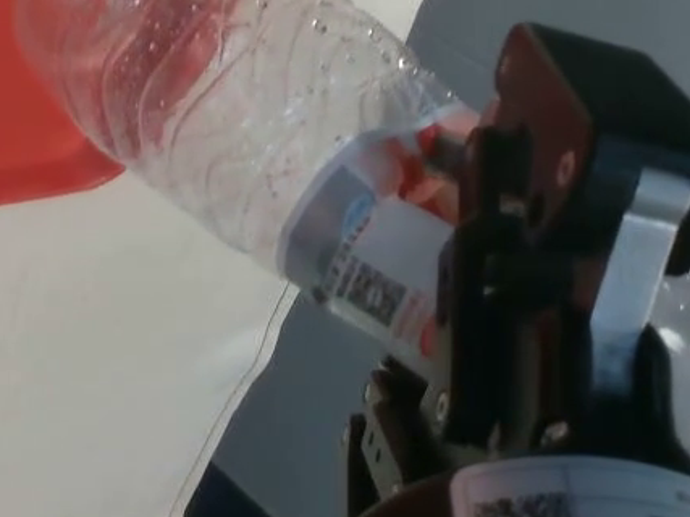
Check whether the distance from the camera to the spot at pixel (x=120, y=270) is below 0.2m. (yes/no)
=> no
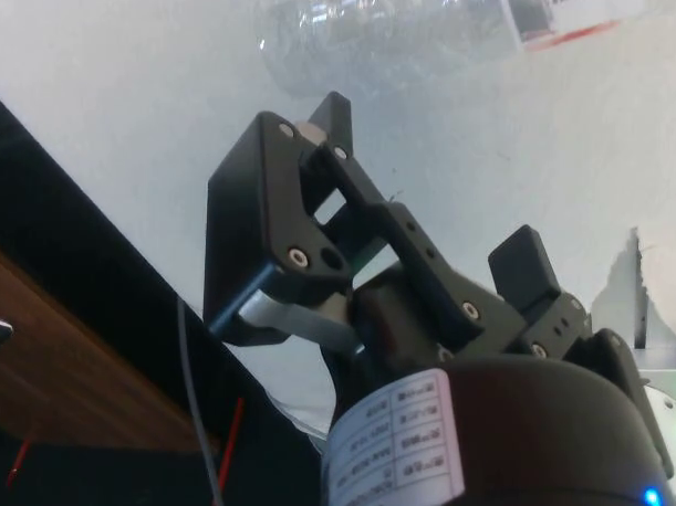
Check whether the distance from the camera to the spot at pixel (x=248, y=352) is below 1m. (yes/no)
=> yes
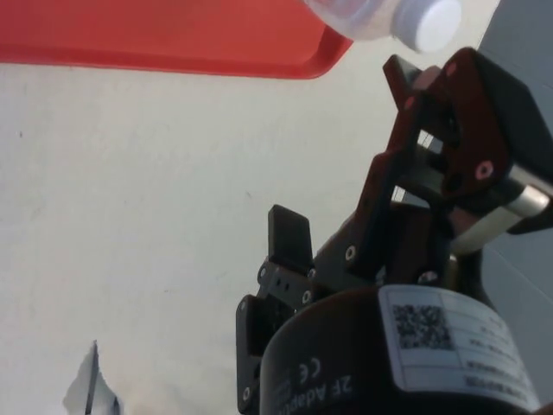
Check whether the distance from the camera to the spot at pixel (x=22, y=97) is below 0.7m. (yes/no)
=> yes
